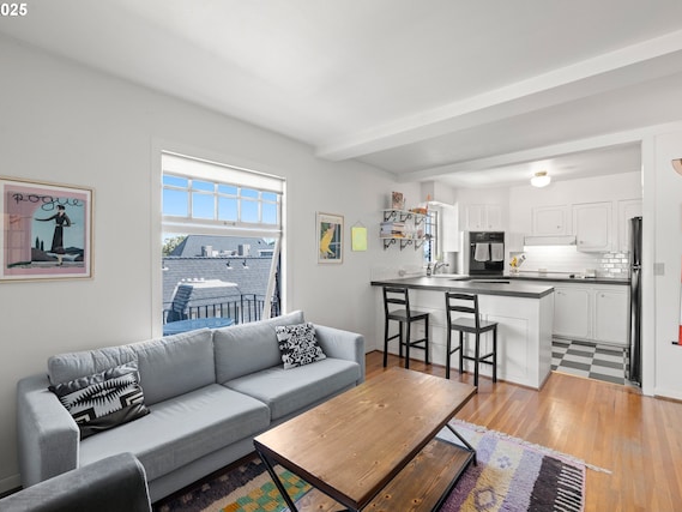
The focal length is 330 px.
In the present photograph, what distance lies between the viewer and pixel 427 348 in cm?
406

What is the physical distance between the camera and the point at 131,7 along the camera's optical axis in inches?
68.3

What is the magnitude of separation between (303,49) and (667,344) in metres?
4.02

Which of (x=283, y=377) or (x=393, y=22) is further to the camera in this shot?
(x=283, y=377)

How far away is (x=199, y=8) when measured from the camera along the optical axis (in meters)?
1.73

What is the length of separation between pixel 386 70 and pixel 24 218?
97.0 inches

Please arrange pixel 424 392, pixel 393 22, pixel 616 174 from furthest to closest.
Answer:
pixel 616 174
pixel 424 392
pixel 393 22

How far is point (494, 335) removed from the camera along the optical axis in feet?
11.1

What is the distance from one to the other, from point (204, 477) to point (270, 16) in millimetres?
2671

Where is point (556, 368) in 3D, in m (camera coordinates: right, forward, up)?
(2.61, 3.86, -1.36)

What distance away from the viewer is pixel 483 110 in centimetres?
256

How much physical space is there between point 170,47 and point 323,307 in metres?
2.77

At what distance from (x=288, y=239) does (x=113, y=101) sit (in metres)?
1.81

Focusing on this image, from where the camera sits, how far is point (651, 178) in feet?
9.89

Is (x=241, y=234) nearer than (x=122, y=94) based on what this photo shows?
No

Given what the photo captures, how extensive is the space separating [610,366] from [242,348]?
4.33 meters

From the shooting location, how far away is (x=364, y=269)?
14.9 feet

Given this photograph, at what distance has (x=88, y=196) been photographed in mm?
2311

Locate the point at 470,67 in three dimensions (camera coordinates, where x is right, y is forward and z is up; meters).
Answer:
(0.87, 2.18, 1.26)

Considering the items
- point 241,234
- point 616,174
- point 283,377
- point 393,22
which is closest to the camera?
point 393,22

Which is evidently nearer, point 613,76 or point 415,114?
point 613,76

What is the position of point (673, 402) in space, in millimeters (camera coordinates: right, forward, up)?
(3049, 2884, -1340)

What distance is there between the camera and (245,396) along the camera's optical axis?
232 cm
